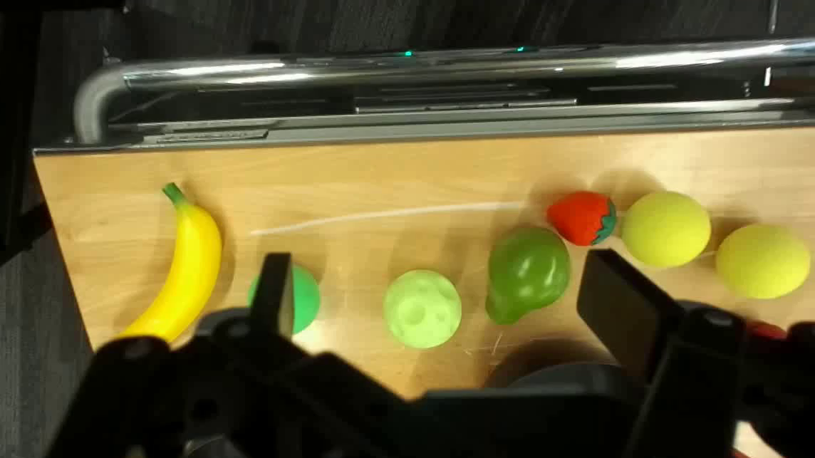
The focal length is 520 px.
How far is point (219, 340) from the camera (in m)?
0.110
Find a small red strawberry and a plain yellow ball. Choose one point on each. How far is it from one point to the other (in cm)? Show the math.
Small red strawberry: at (576, 215), depth: about 40.2 cm
Plain yellow ball: at (665, 229), depth: about 38.0 cm
Gap in the image plane: about 5.7 cm
Depth gap = 40.2 - 38.0 = 2.2 cm
Straight-line distance = sqrt(gap in the image plane^2 + depth gap^2) = sqrt(5.7^2 + 2.2^2) = 6.1 cm
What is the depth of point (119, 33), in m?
1.105
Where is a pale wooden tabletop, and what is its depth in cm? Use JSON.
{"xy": [359, 179], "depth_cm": 41.2}
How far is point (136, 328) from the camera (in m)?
0.445
